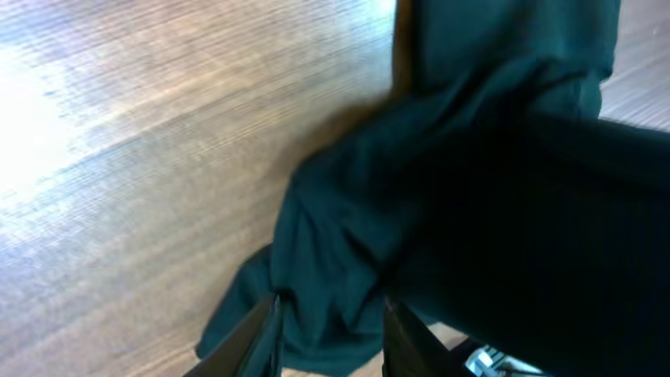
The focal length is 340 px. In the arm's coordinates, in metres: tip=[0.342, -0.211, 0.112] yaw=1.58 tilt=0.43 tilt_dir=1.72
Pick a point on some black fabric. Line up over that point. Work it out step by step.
Black fabric: pixel (489, 198)
Spot straight below the gripper: (248, 171)
Offset right in the picture ≈ 0.146 m
Offset up in the picture ≈ -0.023 m
Picture right, in the arm's axes = (cos(yaw), sin(yaw)) = (cos(1.58), sin(1.58)) = (-0.009, 1.000)
Picture up, in the arm's axes = (-sin(yaw), cos(yaw)) = (-1.000, -0.009)
Move = offset right × picture right + offset up × picture up = 0.146 × (-0.009, 1.000) + (-0.023) × (-1.000, -0.009) = (0.022, 0.146) m
Goal = tip + move = (0.342, -0.211) + (0.022, 0.146) = (0.364, -0.065) m
Length of the move = √(0.022² + 0.146²) = 0.148 m
Lined up before moving (within 0.02 m)? 0.148 ≥ 0.02, so no
